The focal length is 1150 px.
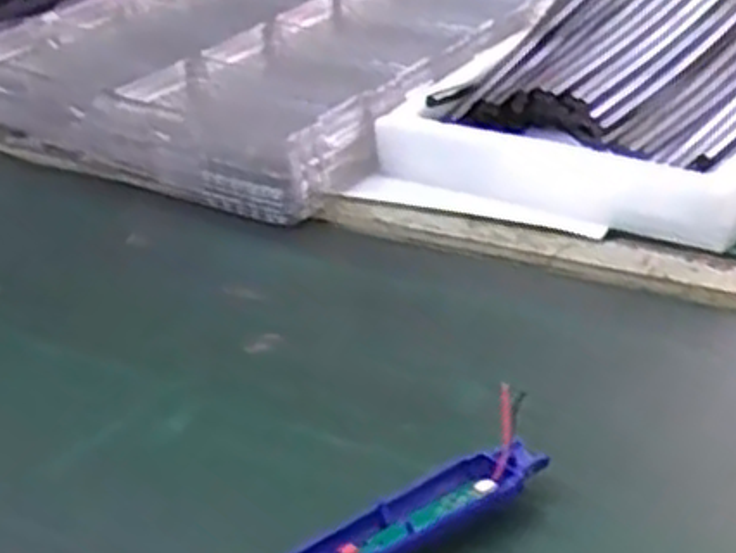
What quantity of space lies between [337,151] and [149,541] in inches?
15.00

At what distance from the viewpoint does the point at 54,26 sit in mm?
1205

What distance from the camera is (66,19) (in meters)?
1.212

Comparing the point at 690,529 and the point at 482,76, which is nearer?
the point at 690,529

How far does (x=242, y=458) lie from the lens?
0.640m

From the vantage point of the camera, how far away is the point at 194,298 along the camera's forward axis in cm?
78.2

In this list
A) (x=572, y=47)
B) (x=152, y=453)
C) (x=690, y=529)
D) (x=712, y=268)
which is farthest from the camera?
(x=572, y=47)

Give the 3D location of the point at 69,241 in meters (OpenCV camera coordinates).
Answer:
(-0.216, -0.025, 0.835)

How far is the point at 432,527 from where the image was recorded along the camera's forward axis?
0.549m

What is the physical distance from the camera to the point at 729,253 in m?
0.762

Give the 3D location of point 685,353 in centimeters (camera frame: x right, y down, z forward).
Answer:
(18.3, 4.5, 67.0)

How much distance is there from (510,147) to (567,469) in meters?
0.366

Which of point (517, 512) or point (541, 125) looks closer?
point (517, 512)

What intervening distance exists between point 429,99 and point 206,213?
19.7 centimetres

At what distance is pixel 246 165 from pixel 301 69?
29.5cm

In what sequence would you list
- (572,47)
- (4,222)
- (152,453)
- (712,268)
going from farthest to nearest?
1. (572,47)
2. (4,222)
3. (712,268)
4. (152,453)

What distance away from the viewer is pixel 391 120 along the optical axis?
2.970 feet

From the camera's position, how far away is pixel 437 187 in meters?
0.880

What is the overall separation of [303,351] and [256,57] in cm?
44.7

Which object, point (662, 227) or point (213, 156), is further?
point (213, 156)

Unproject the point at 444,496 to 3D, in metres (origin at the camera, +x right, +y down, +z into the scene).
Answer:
(0.038, 0.109, 0.564)

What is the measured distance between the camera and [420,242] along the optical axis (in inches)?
33.49

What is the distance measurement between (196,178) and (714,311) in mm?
407
